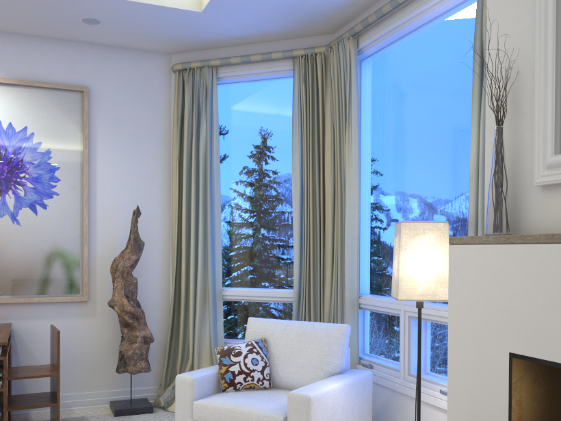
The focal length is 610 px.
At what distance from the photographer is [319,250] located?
3.94 meters

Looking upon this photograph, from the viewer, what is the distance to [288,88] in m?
4.22

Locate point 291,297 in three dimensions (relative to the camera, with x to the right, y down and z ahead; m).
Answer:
(0.08, 0.58, 4.03)

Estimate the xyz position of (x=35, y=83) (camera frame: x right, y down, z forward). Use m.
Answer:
(-1.62, -0.84, 4.09)

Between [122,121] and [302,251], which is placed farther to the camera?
[122,121]

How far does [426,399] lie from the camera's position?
2.92 meters

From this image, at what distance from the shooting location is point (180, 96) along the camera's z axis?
4352mm

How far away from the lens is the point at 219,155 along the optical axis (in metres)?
4.28

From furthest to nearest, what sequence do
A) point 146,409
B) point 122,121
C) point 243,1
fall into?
point 122,121
point 146,409
point 243,1

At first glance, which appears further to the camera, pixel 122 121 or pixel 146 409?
pixel 122 121

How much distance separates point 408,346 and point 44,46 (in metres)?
3.05

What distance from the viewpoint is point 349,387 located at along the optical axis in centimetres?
291

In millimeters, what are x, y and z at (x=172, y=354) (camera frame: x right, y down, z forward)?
(-775, 1032, 4290)

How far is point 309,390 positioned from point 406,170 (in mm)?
1345

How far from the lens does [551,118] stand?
1779 mm

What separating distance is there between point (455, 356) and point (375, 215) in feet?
5.48

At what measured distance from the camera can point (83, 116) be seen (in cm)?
421

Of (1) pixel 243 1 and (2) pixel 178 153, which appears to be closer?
(1) pixel 243 1

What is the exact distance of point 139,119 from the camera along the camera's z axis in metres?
4.36

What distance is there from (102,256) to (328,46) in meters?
2.07

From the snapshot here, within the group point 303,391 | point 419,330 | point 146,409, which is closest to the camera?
point 419,330

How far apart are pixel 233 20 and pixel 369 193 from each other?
1355mm

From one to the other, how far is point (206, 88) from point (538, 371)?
10.1 feet
